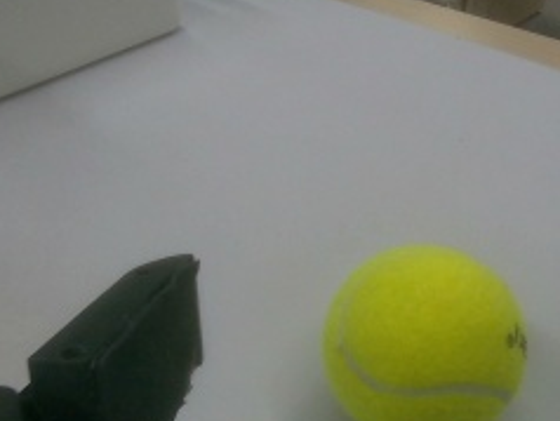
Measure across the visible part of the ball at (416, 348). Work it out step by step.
True size ≈ 6.1 cm
Endpoints: (323, 348), (525, 348)
Size in the image = 525 − 323 = 202 px
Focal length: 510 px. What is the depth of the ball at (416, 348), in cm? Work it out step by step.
Distance from the camera = focal length × true size / size in the image = 510 × 6.1 / 202 = 15.4 cm
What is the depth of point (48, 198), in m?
0.285
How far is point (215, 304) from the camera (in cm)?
23.1
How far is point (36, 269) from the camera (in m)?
0.248
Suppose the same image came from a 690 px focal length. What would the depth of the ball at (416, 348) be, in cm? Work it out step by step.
Distance from the camera = focal length × true size / size in the image = 690 × 6.1 / 202 = 20.8 cm
